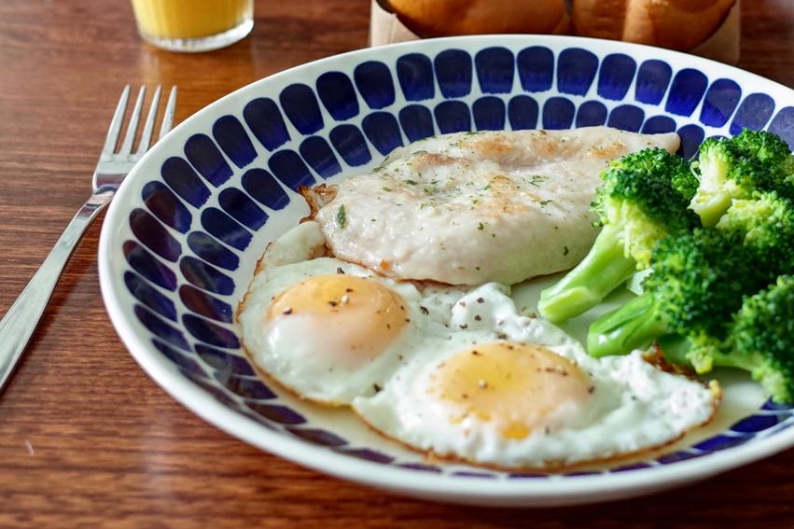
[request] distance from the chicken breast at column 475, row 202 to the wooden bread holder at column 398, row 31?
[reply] 11.6 centimetres
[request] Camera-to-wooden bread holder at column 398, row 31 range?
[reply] 59.3 centimetres
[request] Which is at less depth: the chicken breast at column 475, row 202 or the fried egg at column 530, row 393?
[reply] the fried egg
